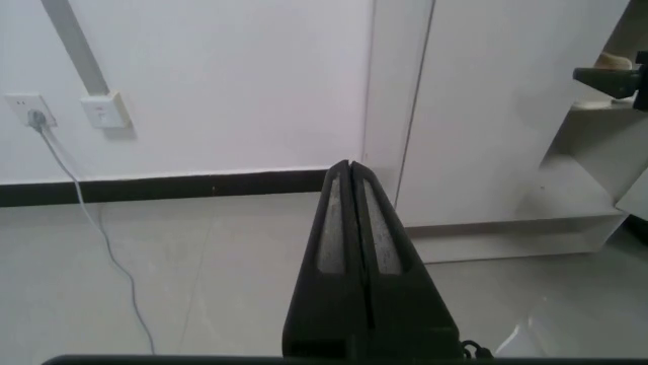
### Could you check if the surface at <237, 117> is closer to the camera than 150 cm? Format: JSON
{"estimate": true}

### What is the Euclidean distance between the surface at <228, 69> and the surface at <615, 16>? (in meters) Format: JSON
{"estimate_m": 0.686}

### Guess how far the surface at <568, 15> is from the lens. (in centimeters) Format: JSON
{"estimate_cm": 45.2}

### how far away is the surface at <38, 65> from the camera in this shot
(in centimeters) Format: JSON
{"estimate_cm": 69.3}

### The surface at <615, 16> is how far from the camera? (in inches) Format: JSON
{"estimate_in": 17.9}

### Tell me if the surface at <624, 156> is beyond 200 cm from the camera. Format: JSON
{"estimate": false}

